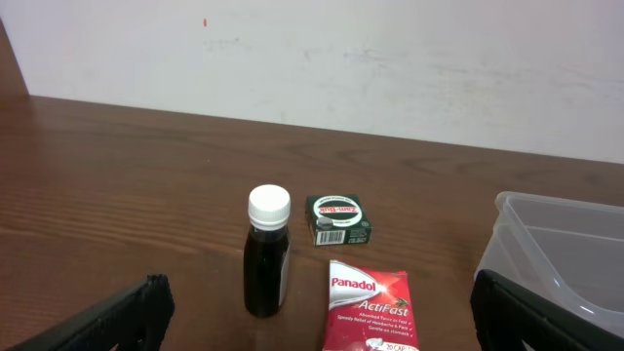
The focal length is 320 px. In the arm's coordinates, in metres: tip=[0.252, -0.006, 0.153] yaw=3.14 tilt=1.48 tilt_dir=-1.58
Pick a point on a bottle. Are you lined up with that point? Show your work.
Bottle: at (267, 245)
Spot straight below the gripper: below the picture
Error right in the picture: about -0.022 m
Error up in the picture: about 0.105 m
Picture right, in the arm's axes = (cos(yaw), sin(yaw)) = (cos(3.14), sin(3.14)) = (-1.000, 0.002)
Picture up, in the arm's axes = (-sin(yaw), cos(yaw)) = (-0.002, -1.000)
Move = error right * picture right + error up * picture up = -0.022 * (-1.000, 0.002) + 0.105 * (-0.002, -1.000) = (0.022, -0.105) m
New position = tip + move = (0.252, -0.006) + (0.022, -0.105) = (0.274, -0.111) m
Distance to move = sqrt(0.022^2 + (-0.105)^2) = 0.107 m
Lined up (within 0.02 m)? 0.107 >= 0.02, so no
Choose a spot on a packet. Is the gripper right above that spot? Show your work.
Packet: at (371, 326)
Spot straight below the gripper: below the picture
Error right in the picture: about 0.061 m
Error up in the picture: about 0.078 m
Picture right, in the arm's axes = (cos(yaw), sin(yaw)) = (cos(3.14), sin(3.14)) = (-1.000, 0.002)
Picture up, in the arm's axes = (-sin(yaw), cos(yaw)) = (-0.002, -1.000)
Move = error right * picture right + error up * picture up = 0.061 * (-1.000, 0.002) + 0.078 * (-0.002, -1.000) = (-0.061, -0.078) m
New position = tip + move = (0.252, -0.006) + (-0.061, -0.078) = (0.191, -0.084) m
Distance to move = sqrt((-0.061)^2 + (-0.078)^2) = 0.099 m
Lined up (within 0.02 m)? 0.099 >= 0.02, so no
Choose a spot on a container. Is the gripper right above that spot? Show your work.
Container: at (556, 247)
Spot straight below the gripper: below the picture
Error right in the picture: about 0.258 m
Error up in the picture: about 0.166 m
Picture right, in the arm's axes = (cos(yaw), sin(yaw)) = (cos(3.14), sin(3.14)) = (-1.000, 0.002)
Picture up, in the arm's axes = (-sin(yaw), cos(yaw)) = (-0.002, -1.000)
Move = error right * picture right + error up * picture up = 0.258 * (-1.000, 0.002) + 0.166 * (-0.002, -1.000) = (-0.258, -0.165) m
New position = tip + move = (0.252, -0.006) + (-0.258, -0.165) = (-0.006, -0.171) m
Distance to move = sqrt((-0.258)^2 + (-0.165)^2) = 0.306 m
Lined up (within 0.02 m)? 0.306 >= 0.02, so no
